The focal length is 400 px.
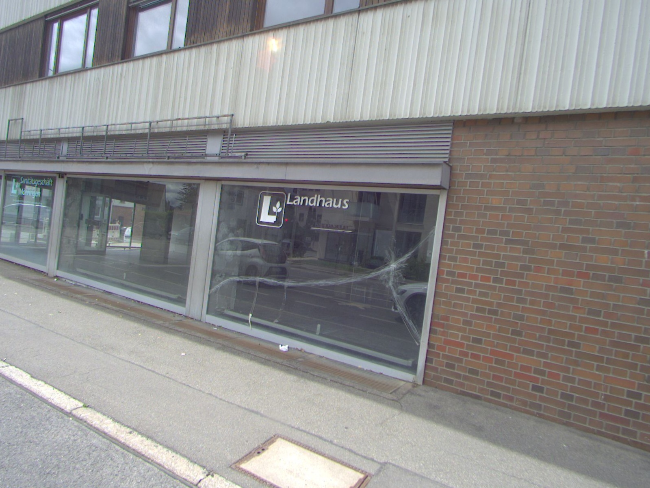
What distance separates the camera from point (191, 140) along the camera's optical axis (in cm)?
689

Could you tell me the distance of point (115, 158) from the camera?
7972 mm

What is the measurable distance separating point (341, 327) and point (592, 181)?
438 cm

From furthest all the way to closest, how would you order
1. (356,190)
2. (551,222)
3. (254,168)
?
1. (254,168)
2. (356,190)
3. (551,222)

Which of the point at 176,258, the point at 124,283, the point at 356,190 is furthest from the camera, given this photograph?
the point at 176,258

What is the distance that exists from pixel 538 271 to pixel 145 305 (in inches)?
250

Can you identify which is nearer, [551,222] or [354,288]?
[551,222]

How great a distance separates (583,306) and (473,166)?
1.76 metres

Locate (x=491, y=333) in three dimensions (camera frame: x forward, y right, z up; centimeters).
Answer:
(441, 180, -93)

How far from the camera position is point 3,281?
7.95 m

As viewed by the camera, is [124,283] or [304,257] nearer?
[124,283]

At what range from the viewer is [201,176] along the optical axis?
626 cm

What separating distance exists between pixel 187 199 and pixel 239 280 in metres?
8.68

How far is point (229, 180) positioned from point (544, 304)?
461cm

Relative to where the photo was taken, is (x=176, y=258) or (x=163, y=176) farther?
(x=176, y=258)

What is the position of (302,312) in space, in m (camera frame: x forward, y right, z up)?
(8.08, -0.46, -1.34)

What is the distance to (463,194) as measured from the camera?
4617 millimetres

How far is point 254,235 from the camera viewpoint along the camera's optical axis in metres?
13.2

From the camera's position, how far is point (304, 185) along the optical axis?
224 inches

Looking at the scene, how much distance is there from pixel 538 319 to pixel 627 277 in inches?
33.0

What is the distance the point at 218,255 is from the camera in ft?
21.7

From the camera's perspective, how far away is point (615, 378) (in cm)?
384

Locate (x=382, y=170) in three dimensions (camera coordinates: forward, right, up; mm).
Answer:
(4743, 665, 826)
